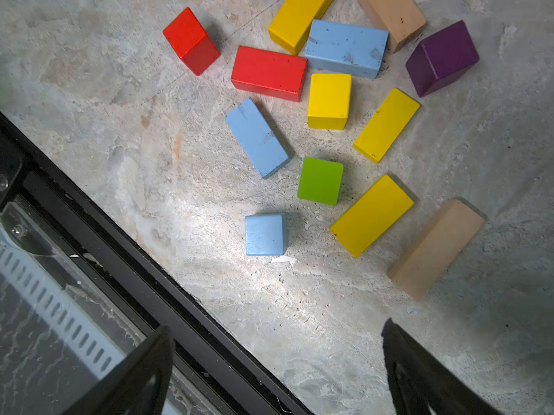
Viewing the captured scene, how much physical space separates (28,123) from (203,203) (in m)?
0.22

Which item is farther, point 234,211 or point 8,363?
point 8,363

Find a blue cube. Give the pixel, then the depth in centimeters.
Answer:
[265,234], 18.4 centimeters

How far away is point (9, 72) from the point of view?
248mm

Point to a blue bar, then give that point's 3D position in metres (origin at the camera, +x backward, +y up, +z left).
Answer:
(256,138), at (-0.198, 0.055, 0.018)

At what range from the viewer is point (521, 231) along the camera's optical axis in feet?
0.61

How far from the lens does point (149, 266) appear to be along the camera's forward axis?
0.740 feet

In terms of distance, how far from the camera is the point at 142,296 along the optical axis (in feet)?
0.74

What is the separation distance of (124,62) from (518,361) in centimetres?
42.5

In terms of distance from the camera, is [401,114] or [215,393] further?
[215,393]

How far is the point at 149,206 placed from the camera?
0.745 feet

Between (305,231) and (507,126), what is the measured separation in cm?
17.6

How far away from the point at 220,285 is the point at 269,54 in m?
0.20

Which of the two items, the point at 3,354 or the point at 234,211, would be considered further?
the point at 3,354

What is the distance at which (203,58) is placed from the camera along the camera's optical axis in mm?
205

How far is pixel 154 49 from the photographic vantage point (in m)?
0.22

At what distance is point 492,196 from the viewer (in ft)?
0.62

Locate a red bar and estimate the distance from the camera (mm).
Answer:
[269,71], 195 mm

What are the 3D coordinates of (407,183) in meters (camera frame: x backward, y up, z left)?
(-0.197, 0.019, -0.108)

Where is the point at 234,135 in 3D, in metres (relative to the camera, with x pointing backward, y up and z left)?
(-0.216, 0.062, 0.040)
